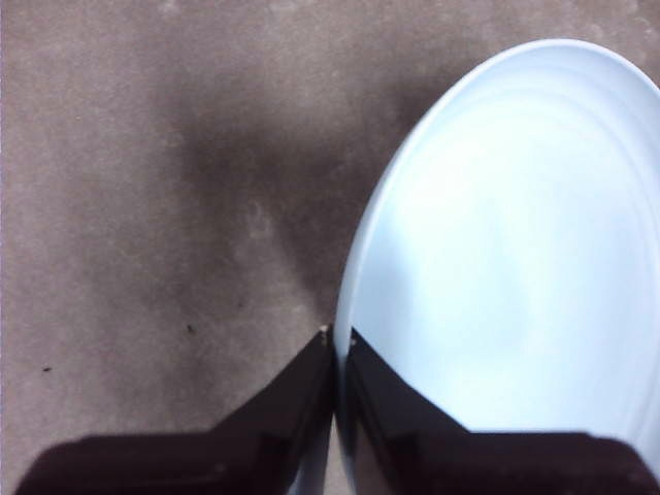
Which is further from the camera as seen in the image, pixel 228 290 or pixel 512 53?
pixel 228 290

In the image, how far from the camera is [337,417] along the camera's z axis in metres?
0.122

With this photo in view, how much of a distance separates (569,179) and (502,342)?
7.1 centimetres

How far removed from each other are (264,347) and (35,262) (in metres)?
0.132

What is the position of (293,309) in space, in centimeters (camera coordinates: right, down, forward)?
(-2.5, 3.5, 26.2)

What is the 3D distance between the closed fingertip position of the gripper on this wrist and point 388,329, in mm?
26

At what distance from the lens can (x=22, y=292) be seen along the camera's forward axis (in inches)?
9.89

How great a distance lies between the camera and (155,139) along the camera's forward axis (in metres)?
0.276

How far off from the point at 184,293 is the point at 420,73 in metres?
0.200

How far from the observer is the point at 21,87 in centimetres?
27.6

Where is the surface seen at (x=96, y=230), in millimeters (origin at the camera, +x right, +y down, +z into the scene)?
(-134, -10, 262)

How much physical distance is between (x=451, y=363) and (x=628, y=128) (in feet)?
0.396

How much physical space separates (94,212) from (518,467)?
0.875 feet

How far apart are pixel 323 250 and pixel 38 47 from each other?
21.1cm

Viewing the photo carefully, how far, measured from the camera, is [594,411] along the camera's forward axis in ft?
0.651

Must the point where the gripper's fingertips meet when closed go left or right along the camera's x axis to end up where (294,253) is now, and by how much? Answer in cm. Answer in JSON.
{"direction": "left", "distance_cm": 2.5}

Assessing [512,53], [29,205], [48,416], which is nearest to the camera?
[512,53]

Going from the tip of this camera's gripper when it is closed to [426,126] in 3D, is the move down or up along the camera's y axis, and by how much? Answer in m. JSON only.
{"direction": "up", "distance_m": 0.064}

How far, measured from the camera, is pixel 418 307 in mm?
161

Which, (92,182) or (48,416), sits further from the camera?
(92,182)

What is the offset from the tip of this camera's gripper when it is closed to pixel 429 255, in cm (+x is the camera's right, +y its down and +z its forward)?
(3.2, -2.4, 2.9)

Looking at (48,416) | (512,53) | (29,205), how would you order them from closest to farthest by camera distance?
(512,53)
(48,416)
(29,205)

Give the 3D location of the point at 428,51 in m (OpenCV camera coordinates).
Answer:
(0.059, -0.129, 0.308)

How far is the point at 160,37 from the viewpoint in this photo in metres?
0.291

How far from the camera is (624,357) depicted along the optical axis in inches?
8.17

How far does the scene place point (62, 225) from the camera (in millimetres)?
261

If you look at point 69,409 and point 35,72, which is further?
point 35,72
